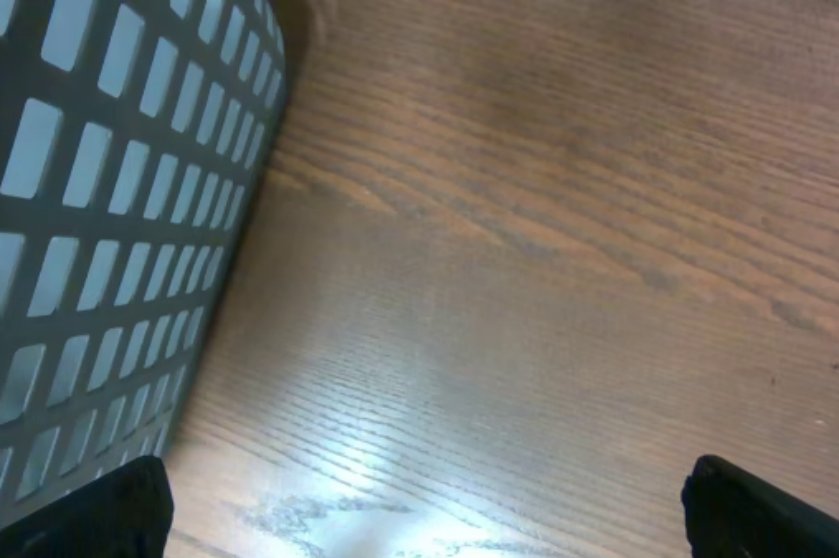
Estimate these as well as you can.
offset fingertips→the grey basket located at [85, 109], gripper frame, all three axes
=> 10.0 centimeters to the left, 5.3 centimeters up and 9.6 centimeters forward
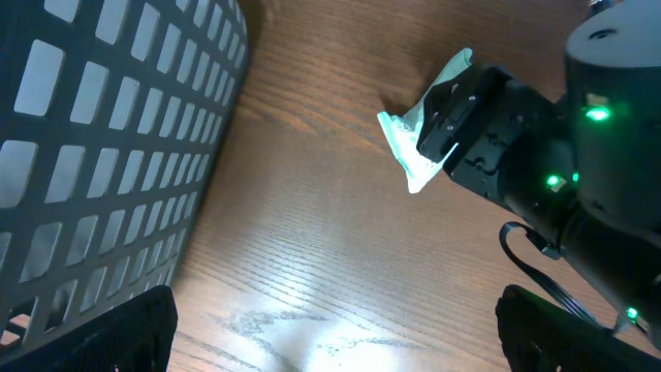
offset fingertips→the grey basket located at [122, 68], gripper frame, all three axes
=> 10.0 centimeters to the left, 5.3 centimeters up and 9.5 centimeters forward
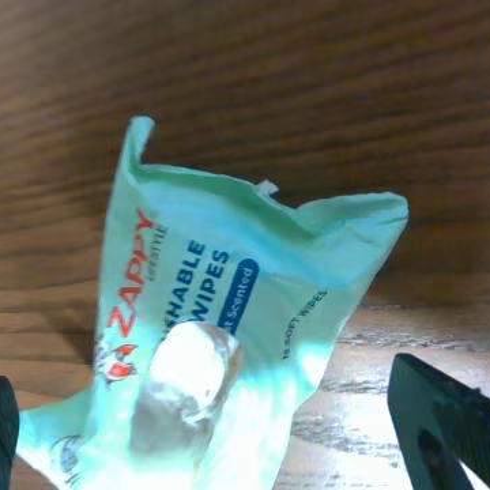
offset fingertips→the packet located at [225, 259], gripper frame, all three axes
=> 0.8 centimeters to the right, 2.7 centimeters up and 1.6 centimeters forward
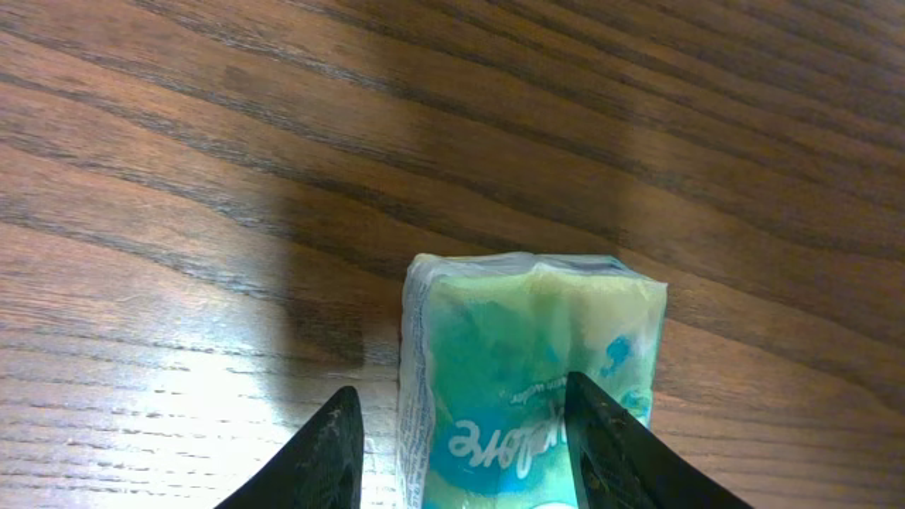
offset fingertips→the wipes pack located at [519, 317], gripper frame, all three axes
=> 1.3 centimeters to the right, 2.6 centimeters up and 0.1 centimeters back
